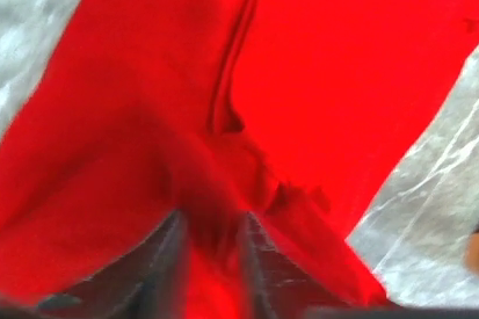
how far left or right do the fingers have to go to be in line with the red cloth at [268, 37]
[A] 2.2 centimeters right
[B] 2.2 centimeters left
[A] 2.2 centimeters right
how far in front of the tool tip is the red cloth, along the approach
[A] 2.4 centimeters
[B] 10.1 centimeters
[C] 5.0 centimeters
[B] 10.1 centimeters
